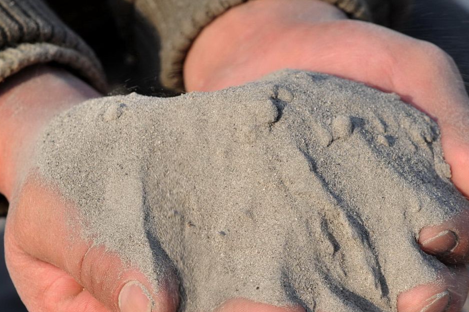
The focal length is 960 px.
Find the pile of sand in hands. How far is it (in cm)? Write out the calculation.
Location: (262, 202)
Edge pixels: (38, 164), (466, 205)
Size in pixels = √((466 − 38)² + (205 − 164)²) = 430 px
Actual size ≈ 16.0 cm
Depth = focal length × actual size / size in pixels = 960 × 16.0 / 430 = 35.7 cm
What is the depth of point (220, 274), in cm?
34.3
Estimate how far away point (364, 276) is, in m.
0.35
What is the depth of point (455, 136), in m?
0.39
